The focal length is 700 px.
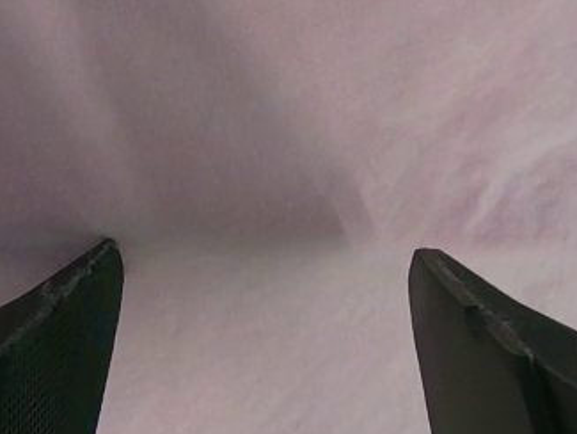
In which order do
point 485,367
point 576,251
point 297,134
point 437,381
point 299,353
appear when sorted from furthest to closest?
1. point 576,251
2. point 299,353
3. point 297,134
4. point 437,381
5. point 485,367

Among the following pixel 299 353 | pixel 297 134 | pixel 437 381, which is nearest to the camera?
pixel 437 381

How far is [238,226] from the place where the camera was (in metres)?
0.163

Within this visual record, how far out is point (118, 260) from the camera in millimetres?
149

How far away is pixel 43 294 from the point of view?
113mm

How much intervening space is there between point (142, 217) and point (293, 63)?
4.7 cm

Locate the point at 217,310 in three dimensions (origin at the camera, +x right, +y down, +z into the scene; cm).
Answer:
(-1.7, 2.2, 17.0)

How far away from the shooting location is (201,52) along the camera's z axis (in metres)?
0.140

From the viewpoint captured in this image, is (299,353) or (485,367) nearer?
(485,367)

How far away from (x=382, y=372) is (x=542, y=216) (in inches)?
2.63

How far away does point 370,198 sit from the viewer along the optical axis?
17.7 centimetres

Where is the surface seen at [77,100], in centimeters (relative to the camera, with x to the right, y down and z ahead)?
(-4.1, -2.3, 13.3)

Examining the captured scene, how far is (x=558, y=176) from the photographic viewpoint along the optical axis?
0.675ft

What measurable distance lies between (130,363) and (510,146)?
0.377 ft

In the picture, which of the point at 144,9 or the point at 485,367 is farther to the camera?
the point at 144,9

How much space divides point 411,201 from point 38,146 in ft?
0.313

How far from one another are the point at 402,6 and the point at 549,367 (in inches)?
3.87

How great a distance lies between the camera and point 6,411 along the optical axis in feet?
0.286

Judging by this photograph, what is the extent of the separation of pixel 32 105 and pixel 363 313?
0.105 meters

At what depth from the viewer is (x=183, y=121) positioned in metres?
0.145

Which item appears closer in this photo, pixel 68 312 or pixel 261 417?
pixel 68 312

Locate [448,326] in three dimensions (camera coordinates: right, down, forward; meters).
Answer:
(0.027, 0.018, 0.119)

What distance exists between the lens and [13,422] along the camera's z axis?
0.293 feet
